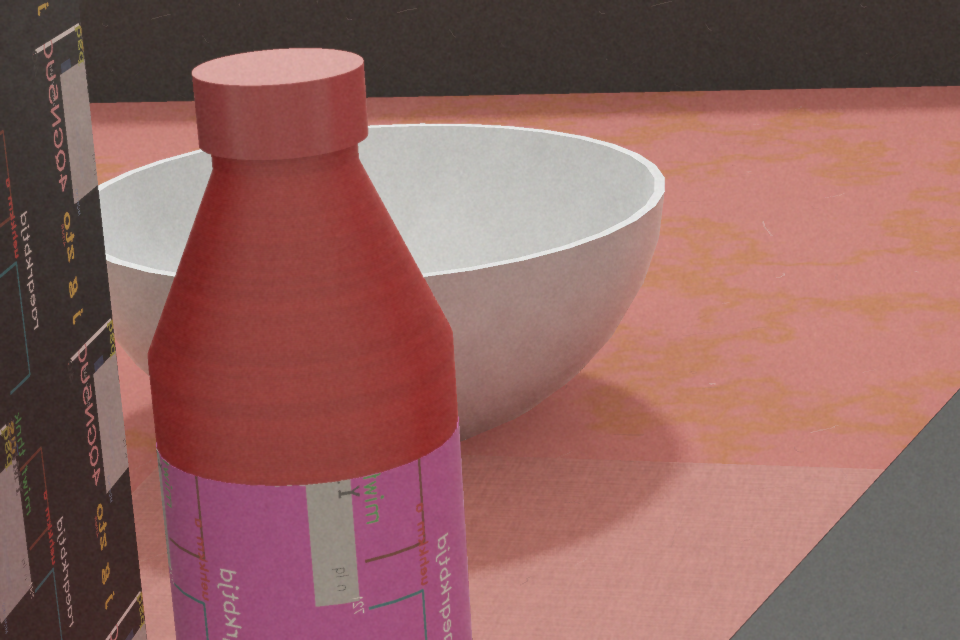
Prompt: Along the viewing direction, how far away is the spot at pixel (876,159)?
A) 520 mm B) 998 mm
Response: B) 998 mm

Prompt: Can you tell how far the bottle @ (304,380) is from the camera?
A) 229 mm B) 405 mm C) 716 mm
Response: B) 405 mm

Prompt: Would you say the spot at pixel (454,612) is behind the spot at pixel (368,142), depth-wise, from the camera's view?
A) No B) Yes
Response: A) No

Prompt: distance camera the spot at pixel (356,587)
A) 853 mm B) 418 mm C) 3559 mm D) 1742 mm
Response: B) 418 mm

Prompt: Judge whether the spot at pixel (800,623) lies more than 1000 mm away from the camera.
A) No B) Yes
Response: A) No

Prompt: Can you tell how far the spot at pixel (179,486) is from the camera?
A) 143 mm B) 422 mm C) 294 mm D) 205 mm
Response: B) 422 mm

Prompt: Estimate depth: the spot at pixel (449,596).
A) 663 mm B) 433 mm C) 1016 mm
Response: B) 433 mm

Prompt: How far apart are the bottle @ (304,380) and the spot at pixel (876,159) in real space, point to point?
A) 1364 mm B) 629 mm C) 2010 mm D) 926 mm
Response: B) 629 mm

